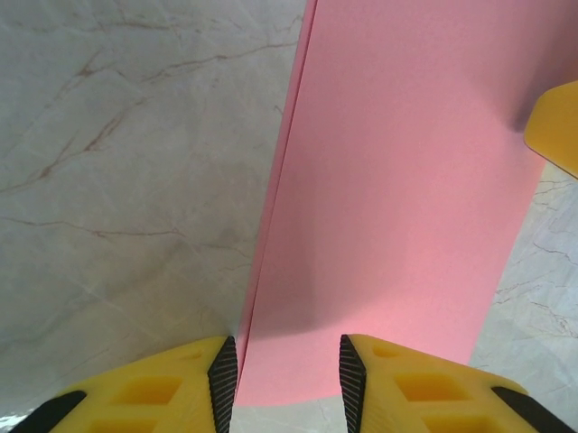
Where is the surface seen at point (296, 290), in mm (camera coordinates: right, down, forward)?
(3, 19, 93)

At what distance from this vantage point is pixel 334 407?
12.2 cm

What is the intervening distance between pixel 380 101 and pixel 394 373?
59 millimetres

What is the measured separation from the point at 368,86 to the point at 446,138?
0.099 feet

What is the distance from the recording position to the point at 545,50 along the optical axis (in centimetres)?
9.6

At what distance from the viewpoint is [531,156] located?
11.2cm

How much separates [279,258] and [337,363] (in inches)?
1.89

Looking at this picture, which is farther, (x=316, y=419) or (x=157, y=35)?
(x=316, y=419)

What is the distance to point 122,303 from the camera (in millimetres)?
75

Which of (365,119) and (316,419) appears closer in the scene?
(365,119)

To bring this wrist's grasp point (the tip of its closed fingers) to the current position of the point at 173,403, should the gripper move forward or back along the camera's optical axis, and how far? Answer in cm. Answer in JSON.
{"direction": "back", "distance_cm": 3.4}

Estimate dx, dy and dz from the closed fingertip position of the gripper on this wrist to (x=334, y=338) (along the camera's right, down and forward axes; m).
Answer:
(0.015, 0.002, 0.014)

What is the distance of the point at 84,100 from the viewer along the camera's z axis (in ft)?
0.192

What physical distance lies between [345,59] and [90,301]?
73 mm

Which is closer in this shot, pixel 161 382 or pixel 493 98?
pixel 161 382

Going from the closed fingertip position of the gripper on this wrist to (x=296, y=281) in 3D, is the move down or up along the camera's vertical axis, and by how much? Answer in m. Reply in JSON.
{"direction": "up", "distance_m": 0.018}

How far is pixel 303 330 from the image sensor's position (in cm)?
10.0

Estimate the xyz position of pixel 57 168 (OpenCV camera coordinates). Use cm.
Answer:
(-3.9, -0.9, 6.1)

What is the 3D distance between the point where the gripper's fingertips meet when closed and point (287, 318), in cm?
0.8

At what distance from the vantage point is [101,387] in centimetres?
6.4

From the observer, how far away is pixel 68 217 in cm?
6.4

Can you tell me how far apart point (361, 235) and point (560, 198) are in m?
0.088

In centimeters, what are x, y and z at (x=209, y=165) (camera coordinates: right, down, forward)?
(-1.5, -1.1, 7.1)

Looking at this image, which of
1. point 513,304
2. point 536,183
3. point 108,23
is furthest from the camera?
point 513,304

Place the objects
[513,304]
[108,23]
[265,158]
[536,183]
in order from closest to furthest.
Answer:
[108,23] → [265,158] → [536,183] → [513,304]

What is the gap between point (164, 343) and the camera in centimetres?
8.3
